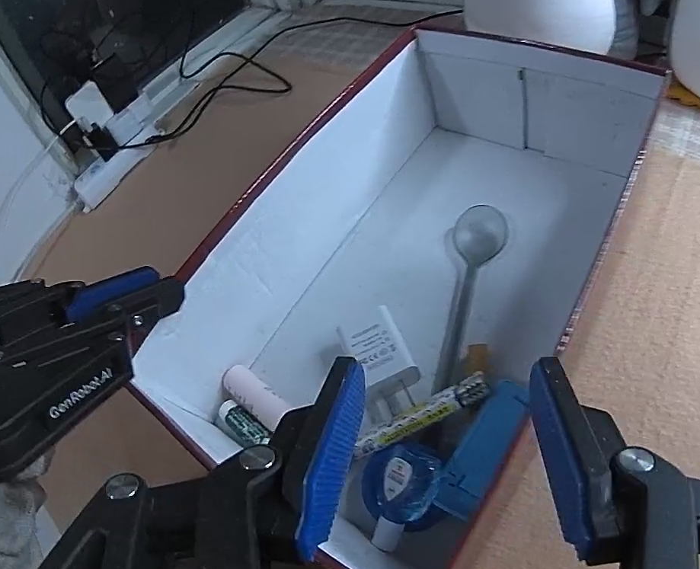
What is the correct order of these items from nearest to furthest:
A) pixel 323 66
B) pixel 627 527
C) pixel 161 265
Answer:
pixel 627 527 < pixel 161 265 < pixel 323 66

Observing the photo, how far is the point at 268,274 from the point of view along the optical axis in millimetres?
295

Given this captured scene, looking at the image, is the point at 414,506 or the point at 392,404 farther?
the point at 392,404

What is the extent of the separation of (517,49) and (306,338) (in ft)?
0.789

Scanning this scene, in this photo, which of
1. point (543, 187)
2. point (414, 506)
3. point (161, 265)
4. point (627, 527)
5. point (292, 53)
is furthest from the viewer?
point (292, 53)

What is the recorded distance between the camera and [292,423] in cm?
9.6

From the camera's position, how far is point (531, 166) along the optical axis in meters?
0.333

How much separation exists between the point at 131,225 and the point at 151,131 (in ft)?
0.457

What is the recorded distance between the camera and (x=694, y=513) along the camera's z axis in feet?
0.172

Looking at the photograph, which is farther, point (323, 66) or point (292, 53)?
point (292, 53)

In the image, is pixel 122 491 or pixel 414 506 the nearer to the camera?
pixel 122 491

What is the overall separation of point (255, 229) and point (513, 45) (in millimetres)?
205

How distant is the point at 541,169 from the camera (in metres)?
0.328

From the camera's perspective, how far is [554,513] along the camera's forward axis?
8.22 inches

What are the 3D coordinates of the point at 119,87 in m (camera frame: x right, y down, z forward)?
(-0.293, -0.226, 0.491)

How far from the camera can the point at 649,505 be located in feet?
0.187

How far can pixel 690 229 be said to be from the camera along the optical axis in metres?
0.261

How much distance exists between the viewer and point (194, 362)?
0.270 meters

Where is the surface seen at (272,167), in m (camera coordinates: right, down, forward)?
(-0.046, -0.066, 0.261)

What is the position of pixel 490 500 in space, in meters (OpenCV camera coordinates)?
(0.042, 0.071, 0.137)

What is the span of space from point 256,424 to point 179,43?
1.872 feet

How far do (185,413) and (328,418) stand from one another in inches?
7.75

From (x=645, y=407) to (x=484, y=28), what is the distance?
357mm
